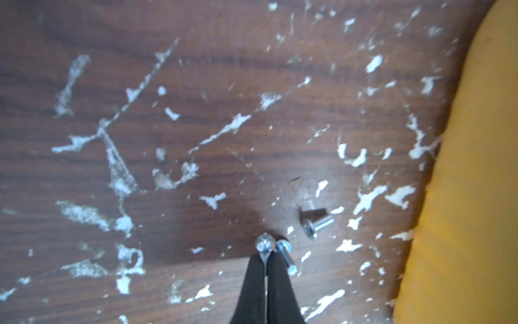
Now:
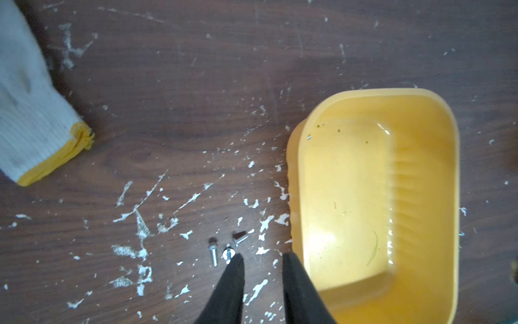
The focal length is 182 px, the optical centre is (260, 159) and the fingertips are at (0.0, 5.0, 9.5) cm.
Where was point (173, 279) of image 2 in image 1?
[183, 275]
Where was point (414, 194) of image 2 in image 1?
out of view
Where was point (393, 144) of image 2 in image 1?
out of view
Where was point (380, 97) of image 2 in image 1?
out of view
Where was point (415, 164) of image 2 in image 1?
out of view
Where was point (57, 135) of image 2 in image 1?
out of view
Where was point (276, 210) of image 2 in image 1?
[394, 176]
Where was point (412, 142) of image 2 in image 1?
out of view
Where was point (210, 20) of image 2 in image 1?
out of view
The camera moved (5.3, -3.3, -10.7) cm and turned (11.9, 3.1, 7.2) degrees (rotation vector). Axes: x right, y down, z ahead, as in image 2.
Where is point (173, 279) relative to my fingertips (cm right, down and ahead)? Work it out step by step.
In image 1: (183, 275)
Lens distortion: small
With the camera's turn undone = (183, 275) rotated by (-11.9, -3.1, -7.2) degrees = (176, 354)
Parallax in y = 354 - 279 = 75 px
Pixels from centre = 354 - 159 = 195 px
Depth = (focal length * move down - pixels from centre * move ahead) / parallax = (182 * (-3.3) - 195 * (-10.7)) / 75 = (-600.6 - (-2086.5)) / 75 = 1485.9 / 75 = 19.8 cm
Right of the camera ~ -9.6 cm
Down from the camera ~ 12.2 cm
Offset = (right, down, depth) - fingertips = (-9.6, 12.2, 19.8) - (0.0, 5.0, 9.5) = (-9.6, 7.2, 10.3) cm
Between the fingers? no
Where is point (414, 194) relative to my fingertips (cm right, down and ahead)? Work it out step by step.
In image 1: out of view, so can't triangulate
Depth by eye ~ 21.1 cm
Right of the camera ~ 17.8 cm
Down from the camera ~ 3.8 cm
Offset = (right, down, depth) - fingertips = (17.8, 3.8, 21.1) - (0.0, 5.0, 9.5) = (17.8, -1.2, 11.6) cm
Between the fingers? no
